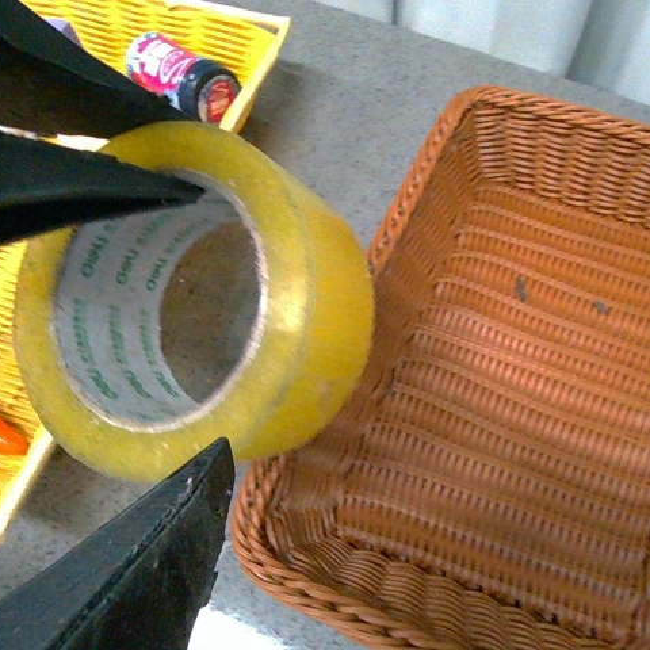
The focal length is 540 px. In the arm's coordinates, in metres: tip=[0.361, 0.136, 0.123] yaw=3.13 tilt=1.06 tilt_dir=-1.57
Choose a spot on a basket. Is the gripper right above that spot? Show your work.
Basket: at (564, 381)
Going straight down, the gripper lands at: (419, 576)
Gap right in the image ≈ 0.091 m
Gap up in the image ≈ 0.113 m
Image right, in the arm's axes = (cos(yaw), sin(yaw)) = (cos(3.13), sin(3.13)) = (-1.000, 0.012)
Image up, in the arm's axes = (-sin(yaw), cos(yaw)) = (-0.012, -1.000)
Move = gap right × image right + gap up × image up = 0.091 × (-1.000, 0.012) + 0.113 × (-0.012, -1.000) = (-0.092, -0.112) m
Target = tip + move = (0.361, 0.136) + (-0.092, -0.112) = (0.269, 0.024) m
Length of the move = √((-0.092)² + (-0.112)²) = 0.145 m
Lined up (within 0.02 m)? 0.145 ≥ 0.02, so no
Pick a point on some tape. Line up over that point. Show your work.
Tape: at (199, 312)
Going straight down, the gripper lands at: (419, 576)
Gap right in the image ≈ -0.150 m
Gap up in the image ≈ 0.166 m
Image right, in the arm's axes = (cos(yaw), sin(yaw)) = (cos(3.13), sin(3.13)) = (-1.000, 0.012)
Image up, in the arm's axes = (-sin(yaw), cos(yaw)) = (-0.012, -1.000)
Move = gap right × image right + gap up × image up = -0.150 × (-1.000, 0.012) + 0.166 × (-0.012, -1.000) = (0.148, -0.168) m
Target = tip + move = (0.361, 0.136) + (0.148, -0.168) = (0.509, -0.032) m
Length of the move = √(0.148² + (-0.168)²) = 0.224 m
Lined up to begin with (within 0.02 m)? 0.224 ≥ 0.02, so no
